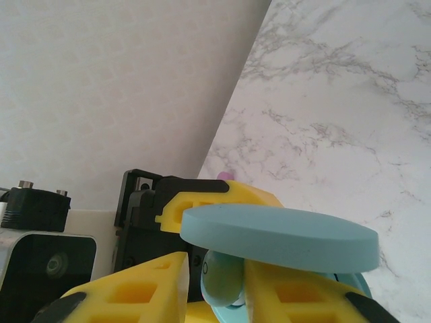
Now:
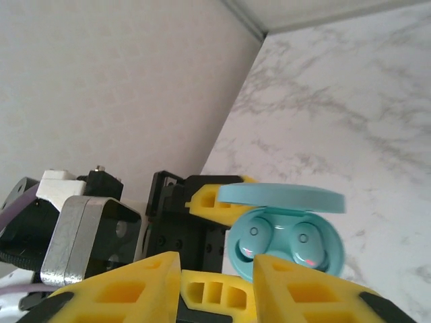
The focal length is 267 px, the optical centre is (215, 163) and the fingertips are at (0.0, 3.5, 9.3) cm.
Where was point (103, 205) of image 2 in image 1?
[12, 247]
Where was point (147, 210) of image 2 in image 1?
[116, 221]
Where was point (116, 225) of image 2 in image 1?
[47, 263]
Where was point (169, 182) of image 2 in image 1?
[142, 183]
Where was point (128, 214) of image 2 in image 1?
[69, 244]
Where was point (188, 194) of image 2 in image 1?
[159, 205]
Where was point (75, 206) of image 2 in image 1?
out of view
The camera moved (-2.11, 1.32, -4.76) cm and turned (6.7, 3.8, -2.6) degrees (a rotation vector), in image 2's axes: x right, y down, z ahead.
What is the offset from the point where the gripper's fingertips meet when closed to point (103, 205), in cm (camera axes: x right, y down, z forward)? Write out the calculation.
Same point in image 1: (12, 247)
Lens distortion: small
Corrected for the turn = (12, 247) rotated by (-6.7, -3.8, 2.6) degrees = (-33, 278)
Parallax in x = -33 - 103 = -136 px
Pixels from centre = -33 - 215 = -248 px
Depth = (focal length * move right - pixels from centre * move ahead) / parallax = (267 * (-2.11) - (-248) * (-4.76)) / (-136) = (-563.37 - 1180.48) / (-136) = -1743.85 / (-136) = 12.8 cm
Right of the camera = (x - centre x) * depth / focal length = (103 - 215) * 12.8 / 267 = -5.4 cm
Down from the camera = (y - centre y) * depth / focal length = (205 - 163) * 12.8 / 267 = 2.0 cm
From the fingertips = (right, down, depth) - fingertips = (-5.4, 2.0, 12.8) - (0.0, 3.5, 9.3) = (-5.4, -1.5, 3.5) cm
Between the fingers? no
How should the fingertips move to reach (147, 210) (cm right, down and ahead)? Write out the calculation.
Same point in image 1: (116, 221)
Lens distortion: small
Corrected for the turn = (116, 221) rotated by (-6.7, -3.8, 2.6) degrees = (88, 252)
Parallax in x = 88 - 147 = -59 px
Pixels from centre = 88 - 215 = -127 px
Depth = (focal length * move right - pixels from centre * move ahead) / parallax = (267 * (-2.11) - (-127) * (-4.76)) / (-59) = (-563.37 - 604.52) / (-59) = -1167.89 / (-59) = 19.8 cm
Right of the camera = (x - centre x) * depth / focal length = (147 - 215) * 19.8 / 267 = -5.0 cm
Down from the camera = (y - centre y) * depth / focal length = (210 - 163) * 19.8 / 267 = 3.5 cm
From the fingertips = (right, down, depth) - fingertips = (-5.0, 3.5, 19.8) - (0.0, 3.5, 9.3) = (-5.0, 0.0, 10.5) cm
Between the fingers? no
